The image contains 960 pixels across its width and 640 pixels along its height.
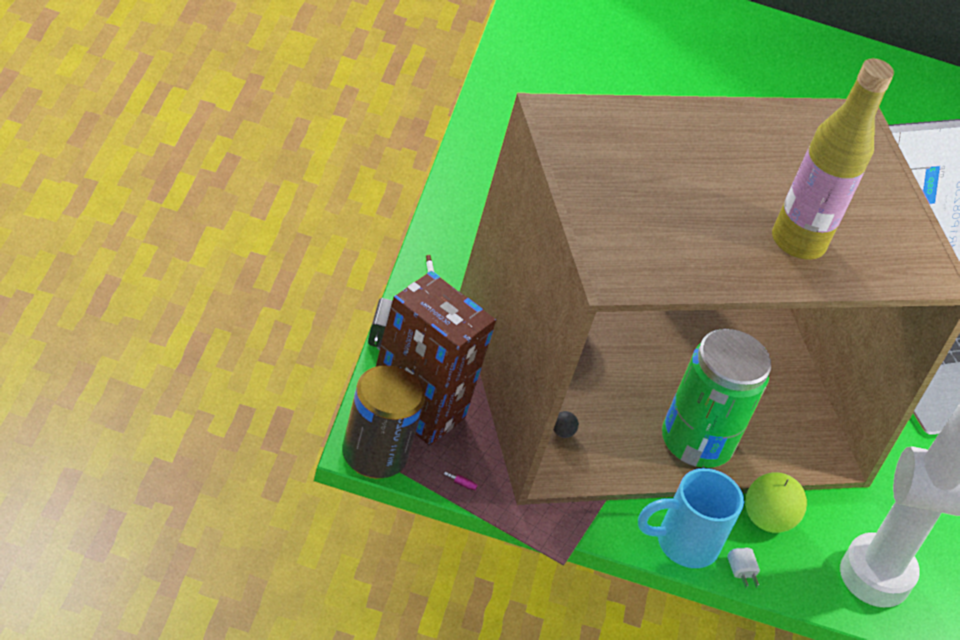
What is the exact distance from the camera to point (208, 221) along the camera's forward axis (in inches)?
139.62

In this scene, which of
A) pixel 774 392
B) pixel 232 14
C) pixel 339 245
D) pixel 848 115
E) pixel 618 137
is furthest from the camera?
pixel 232 14

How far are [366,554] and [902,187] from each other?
1351 mm

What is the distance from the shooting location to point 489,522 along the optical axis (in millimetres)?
2014

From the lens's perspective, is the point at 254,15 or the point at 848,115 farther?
the point at 254,15

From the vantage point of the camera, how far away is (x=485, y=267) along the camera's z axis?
6.991 ft

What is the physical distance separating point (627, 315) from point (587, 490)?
0.941 feet

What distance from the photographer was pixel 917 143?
2.33 m

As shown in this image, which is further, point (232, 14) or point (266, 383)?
point (232, 14)

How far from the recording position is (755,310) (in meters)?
2.32

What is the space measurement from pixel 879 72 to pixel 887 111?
3.043 ft

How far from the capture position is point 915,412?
2.25 metres

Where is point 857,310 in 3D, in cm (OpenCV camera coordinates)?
(44.0, -1.1, 216.6)

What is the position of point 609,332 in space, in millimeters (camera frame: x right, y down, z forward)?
(156, 15, 2236)

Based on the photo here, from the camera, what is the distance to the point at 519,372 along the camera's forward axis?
2020 mm

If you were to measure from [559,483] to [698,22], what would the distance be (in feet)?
3.09

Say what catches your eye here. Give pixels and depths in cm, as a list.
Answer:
- bottle (832,168): 183.5 cm
- plug (463,481): 203.3 cm

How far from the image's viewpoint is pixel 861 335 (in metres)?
2.16
